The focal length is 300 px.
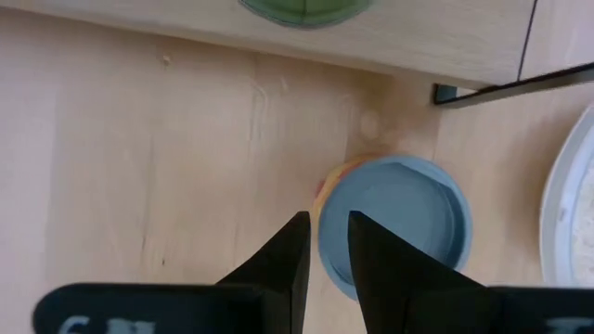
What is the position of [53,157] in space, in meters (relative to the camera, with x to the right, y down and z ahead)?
(-0.127, -0.007, 0.153)

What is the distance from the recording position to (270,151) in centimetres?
16.4

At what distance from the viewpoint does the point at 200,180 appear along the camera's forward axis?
161 mm

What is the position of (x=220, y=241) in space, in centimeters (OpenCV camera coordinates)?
(-4.3, 3.9, 16.5)

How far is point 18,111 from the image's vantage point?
14.7cm

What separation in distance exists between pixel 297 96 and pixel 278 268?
0.114 m

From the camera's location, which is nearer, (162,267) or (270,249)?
(270,249)

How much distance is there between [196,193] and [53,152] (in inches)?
2.94

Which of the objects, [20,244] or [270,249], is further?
[20,244]

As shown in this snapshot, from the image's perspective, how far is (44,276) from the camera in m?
0.157

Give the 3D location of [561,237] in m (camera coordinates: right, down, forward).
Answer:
(0.155, 0.039, 0.175)

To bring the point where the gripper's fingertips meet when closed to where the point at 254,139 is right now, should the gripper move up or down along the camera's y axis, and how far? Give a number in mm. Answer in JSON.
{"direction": "up", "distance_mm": 36}

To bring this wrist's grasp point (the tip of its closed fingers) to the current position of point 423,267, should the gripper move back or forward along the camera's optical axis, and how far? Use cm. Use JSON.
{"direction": "back", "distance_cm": 4.4}

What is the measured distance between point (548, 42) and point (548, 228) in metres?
0.114

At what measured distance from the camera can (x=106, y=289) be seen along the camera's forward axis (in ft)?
0.116

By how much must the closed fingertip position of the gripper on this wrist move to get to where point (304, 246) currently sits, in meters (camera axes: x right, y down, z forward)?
(-0.009, 0.001, -0.031)

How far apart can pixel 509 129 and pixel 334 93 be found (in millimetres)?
104

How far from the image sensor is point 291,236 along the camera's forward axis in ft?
0.274

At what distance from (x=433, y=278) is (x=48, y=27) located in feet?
0.634

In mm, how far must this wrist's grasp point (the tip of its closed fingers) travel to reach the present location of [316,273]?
71

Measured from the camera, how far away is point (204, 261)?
0.539ft

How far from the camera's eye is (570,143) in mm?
171

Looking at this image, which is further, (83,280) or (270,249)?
(83,280)

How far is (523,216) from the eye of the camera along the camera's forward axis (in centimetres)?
17.8

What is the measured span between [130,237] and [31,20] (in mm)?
116
